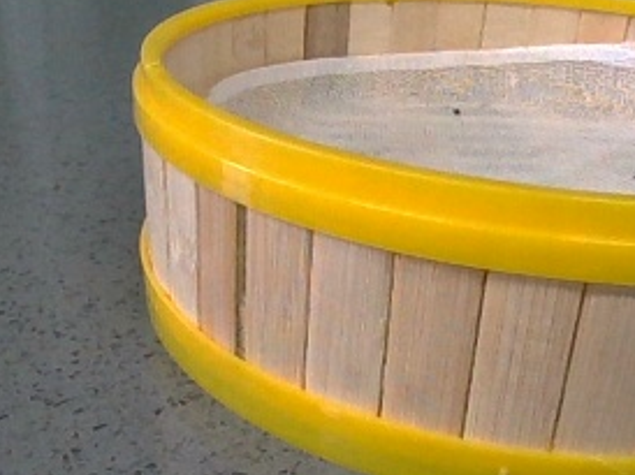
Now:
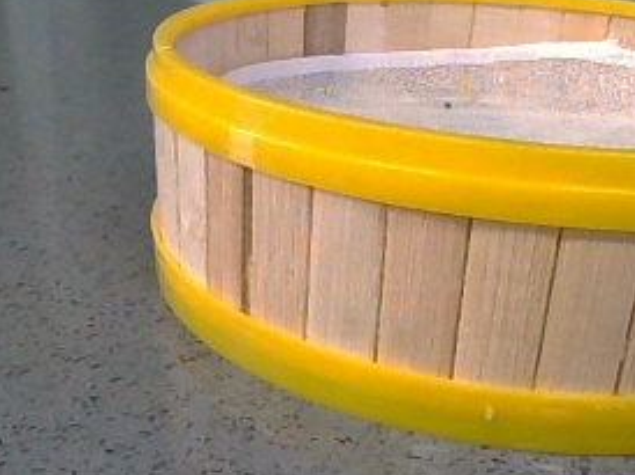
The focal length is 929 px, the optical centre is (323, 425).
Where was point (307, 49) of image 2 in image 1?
[307, 52]
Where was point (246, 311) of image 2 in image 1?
[240, 355]
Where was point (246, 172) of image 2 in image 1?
[240, 209]
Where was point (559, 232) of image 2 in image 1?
[584, 288]
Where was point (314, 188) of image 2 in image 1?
[313, 231]
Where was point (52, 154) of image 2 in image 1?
[38, 158]
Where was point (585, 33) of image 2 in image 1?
[602, 34]
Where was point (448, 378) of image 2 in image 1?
[459, 437]
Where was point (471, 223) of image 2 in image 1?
[486, 276]
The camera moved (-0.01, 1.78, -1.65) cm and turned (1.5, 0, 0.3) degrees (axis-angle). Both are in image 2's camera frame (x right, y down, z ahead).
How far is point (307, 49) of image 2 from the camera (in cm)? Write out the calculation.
Same point in image 1: (307, 52)
Lens distortion: small
With the camera's turn undone = (307, 52) rotated by (-1.5, 0, -0.3) degrees = (305, 80)
Parallax in y = 80 - 49 = 31 px
Pixels from centre = 80 - 425 = -345 px
Depth = (focal length · move down - pixels from centre · move ahead) / parallax = (929 · 1.78 - (-345) · (-1.65)) / 31 = (1653.62 - 569.25) / 31 = 1084.37 / 31 = 35.0 cm
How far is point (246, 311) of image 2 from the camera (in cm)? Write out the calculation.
Same point in image 1: (240, 355)
Lens distortion: small
With the camera's turn undone = (240, 355) rotated by (-1.5, 0, -0.3) degrees = (240, 380)
Parallax in y = 380 - 311 = 69 px
Pixels from centre = 380 - 425 = -45 px
Depth = (focal length · move down - pixels from centre · move ahead) / parallax = (929 · 1.78 - (-45) · (-1.65)) / 69 = (1653.62 - 74.25) / 69 = 1579.37 / 69 = 22.9 cm
